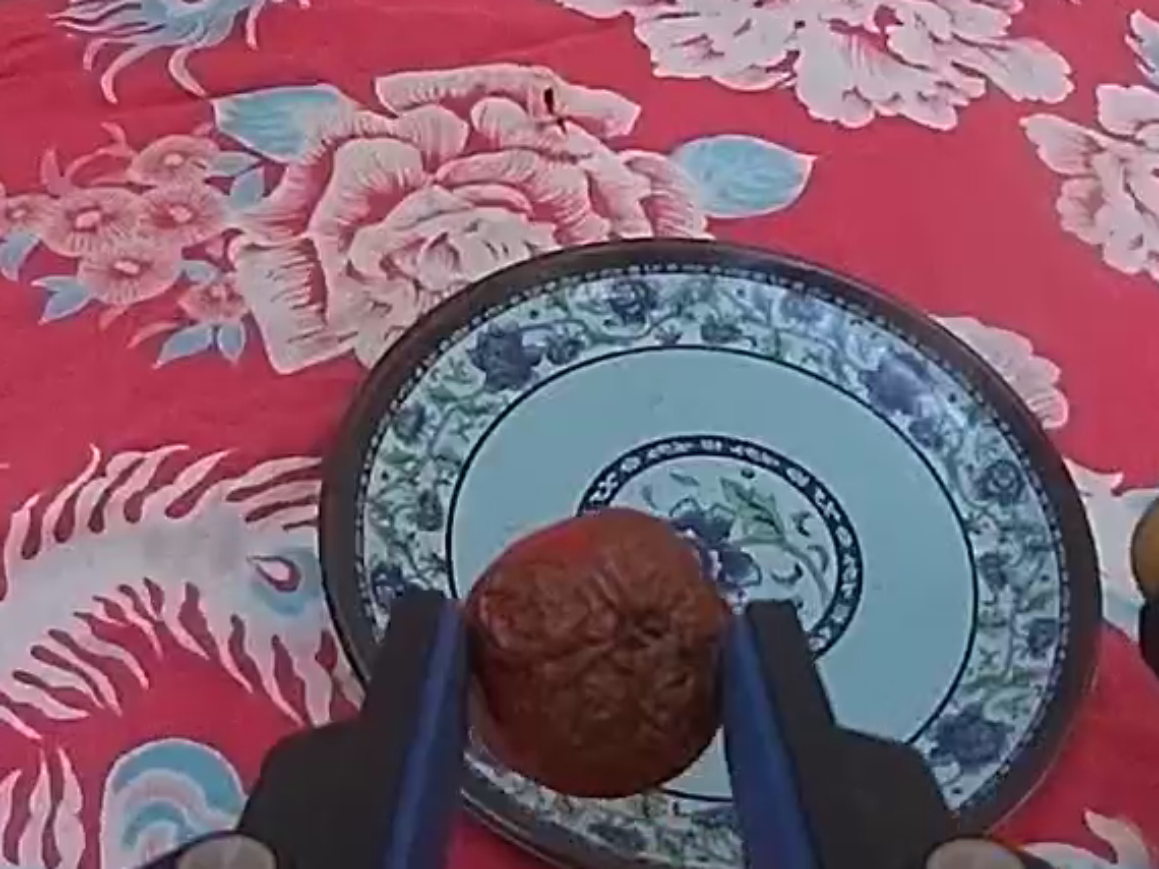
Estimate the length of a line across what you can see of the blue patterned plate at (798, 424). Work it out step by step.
Real size ≈ 14.9 cm
Opposite edges: (357, 407), (1099, 599)
Size in pixels = √((1099 − 357)² + (599 − 407)²) = 766 px
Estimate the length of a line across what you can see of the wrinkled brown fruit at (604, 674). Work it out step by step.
Real size ≈ 2.8 cm
Opposite edges: (583, 515), (621, 793)
Size in pixels = √((621 − 583)² + (793 − 515)²) = 281 px
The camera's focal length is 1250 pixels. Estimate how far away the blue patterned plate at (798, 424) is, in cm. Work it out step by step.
Depth = focal length × real size ÷ size in pixels = 1250 × 14.9 ÷ 766 = 24.3 cm
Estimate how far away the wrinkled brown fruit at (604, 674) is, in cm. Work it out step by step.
Depth = focal length × real size ÷ size in pixels = 1250 × 2.8 ÷ 281 = 12.5 cm
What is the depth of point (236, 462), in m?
0.23
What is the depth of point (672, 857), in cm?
18.5
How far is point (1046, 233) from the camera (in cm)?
32.1
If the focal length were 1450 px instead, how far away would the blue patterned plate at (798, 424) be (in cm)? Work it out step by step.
Depth = focal length × real size ÷ size in pixels = 1450 × 14.9 ÷ 766 = 28.2 cm
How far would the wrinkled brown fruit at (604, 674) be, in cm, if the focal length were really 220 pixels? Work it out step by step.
Depth = focal length × real size ÷ size in pixels = 220 × 2.8 ÷ 281 = 2.2 cm
